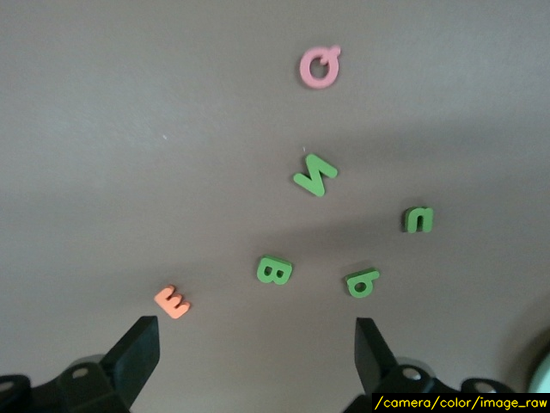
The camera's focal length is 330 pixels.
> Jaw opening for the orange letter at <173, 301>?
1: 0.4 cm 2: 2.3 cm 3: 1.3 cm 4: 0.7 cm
2
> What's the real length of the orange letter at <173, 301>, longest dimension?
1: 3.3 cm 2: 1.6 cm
1
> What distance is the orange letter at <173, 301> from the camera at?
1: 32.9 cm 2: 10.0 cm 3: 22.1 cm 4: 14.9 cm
1
